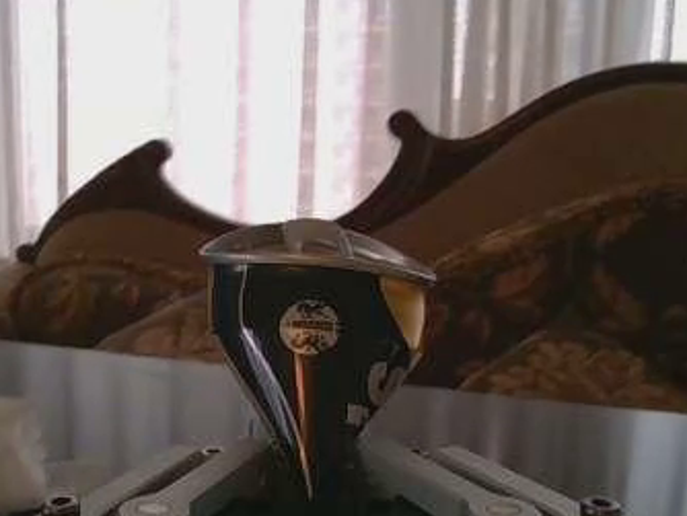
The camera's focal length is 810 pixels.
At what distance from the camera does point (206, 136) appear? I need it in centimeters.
roughly 232.0cm
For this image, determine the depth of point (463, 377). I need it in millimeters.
roughly 1367mm
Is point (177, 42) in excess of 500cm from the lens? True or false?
false
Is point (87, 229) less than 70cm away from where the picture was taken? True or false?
false
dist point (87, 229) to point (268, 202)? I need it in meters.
roughly 0.674m
